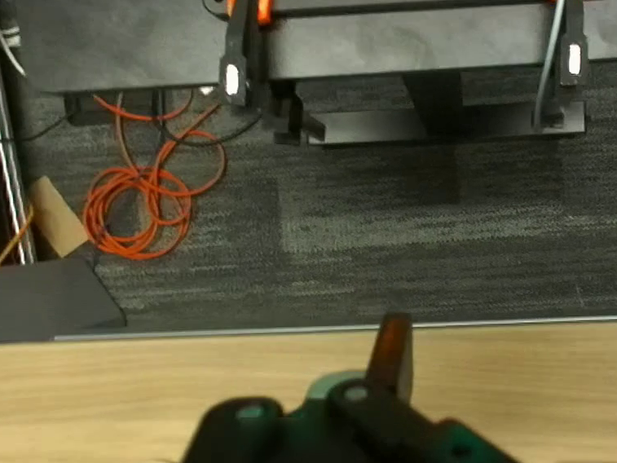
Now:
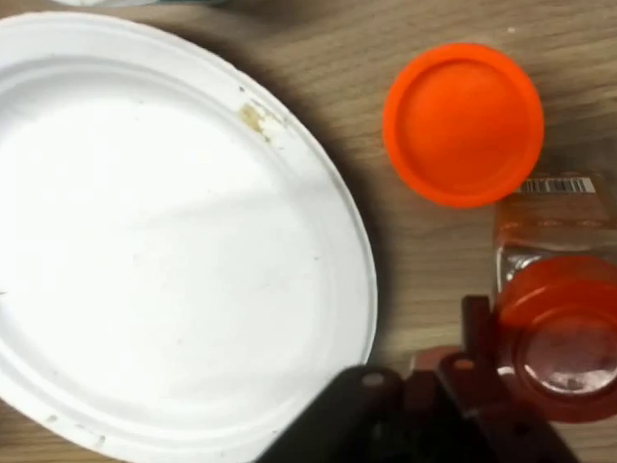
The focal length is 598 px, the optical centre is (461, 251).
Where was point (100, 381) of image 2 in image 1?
out of view
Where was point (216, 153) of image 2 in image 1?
out of view
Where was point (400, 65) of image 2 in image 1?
out of view
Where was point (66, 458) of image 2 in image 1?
out of view
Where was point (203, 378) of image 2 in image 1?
out of view
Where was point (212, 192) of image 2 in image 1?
out of view
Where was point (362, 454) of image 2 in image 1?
on the gripper
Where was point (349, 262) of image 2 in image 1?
out of view
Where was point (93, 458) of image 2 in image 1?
out of view
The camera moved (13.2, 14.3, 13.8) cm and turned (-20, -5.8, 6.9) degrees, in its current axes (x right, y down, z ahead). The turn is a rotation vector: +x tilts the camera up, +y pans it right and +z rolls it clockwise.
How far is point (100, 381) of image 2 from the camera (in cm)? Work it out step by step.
Match in image 1: out of view, so can't triangulate
Depth ≈ 30.6 cm
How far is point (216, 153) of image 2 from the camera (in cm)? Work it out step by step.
Match in image 1: out of view, so can't triangulate
Depth ≈ 25.4 cm
